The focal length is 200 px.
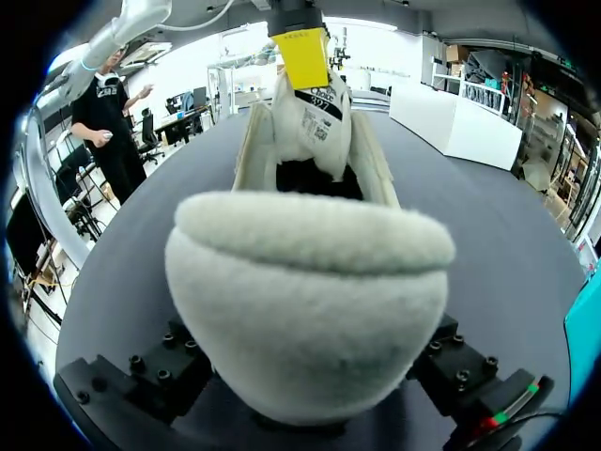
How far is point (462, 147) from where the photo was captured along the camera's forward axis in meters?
0.327

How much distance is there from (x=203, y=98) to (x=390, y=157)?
228.7 centimetres

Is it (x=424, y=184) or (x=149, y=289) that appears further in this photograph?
(x=424, y=184)

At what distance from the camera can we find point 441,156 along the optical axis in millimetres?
347

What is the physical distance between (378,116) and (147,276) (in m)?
0.785

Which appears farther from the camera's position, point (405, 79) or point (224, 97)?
point (405, 79)

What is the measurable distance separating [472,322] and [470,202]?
195 millimetres

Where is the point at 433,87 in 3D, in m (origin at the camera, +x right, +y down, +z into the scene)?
(2.146, -2.594, 2.369)

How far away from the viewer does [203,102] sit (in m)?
1.608

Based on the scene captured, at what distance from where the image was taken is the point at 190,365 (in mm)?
45

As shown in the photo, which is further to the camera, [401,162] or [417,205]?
[401,162]

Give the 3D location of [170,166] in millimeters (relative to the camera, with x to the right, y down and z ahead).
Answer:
(-329, -147, 344)

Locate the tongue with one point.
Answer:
(315,123)

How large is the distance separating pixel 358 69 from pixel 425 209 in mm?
3971

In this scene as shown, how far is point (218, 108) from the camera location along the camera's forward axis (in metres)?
1.585

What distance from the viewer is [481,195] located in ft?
0.790

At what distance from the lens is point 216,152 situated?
36.5 cm

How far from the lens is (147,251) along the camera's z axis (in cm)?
16.7
